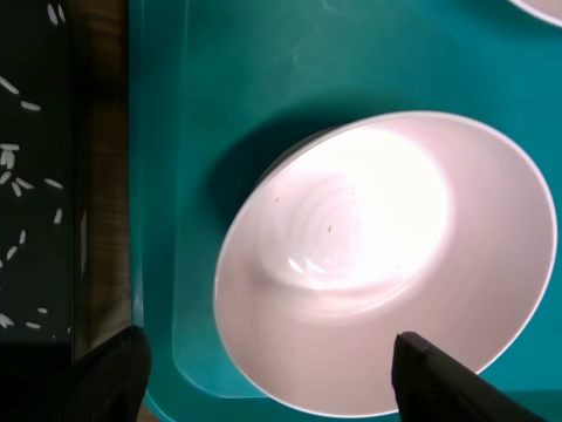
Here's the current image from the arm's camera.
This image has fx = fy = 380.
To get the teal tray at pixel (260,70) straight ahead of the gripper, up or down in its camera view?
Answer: Up
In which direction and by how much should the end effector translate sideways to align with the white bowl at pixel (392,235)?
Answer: Right by 55 mm
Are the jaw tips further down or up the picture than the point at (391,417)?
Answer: Up
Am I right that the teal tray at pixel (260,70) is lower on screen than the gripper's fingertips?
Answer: No
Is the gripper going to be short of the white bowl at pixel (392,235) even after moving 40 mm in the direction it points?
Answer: Yes
